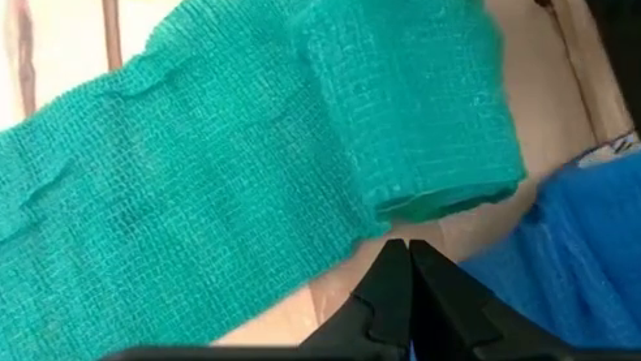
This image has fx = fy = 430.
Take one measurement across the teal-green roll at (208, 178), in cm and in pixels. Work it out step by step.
Actual size: about 9.4 cm
Edge pixels: (144, 51), (272, 303)
Apparent size = sqrt((272 - 144)^2 + (303 - 51)^2) = 283 px
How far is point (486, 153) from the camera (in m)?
0.101
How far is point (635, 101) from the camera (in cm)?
10.7
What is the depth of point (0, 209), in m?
0.140
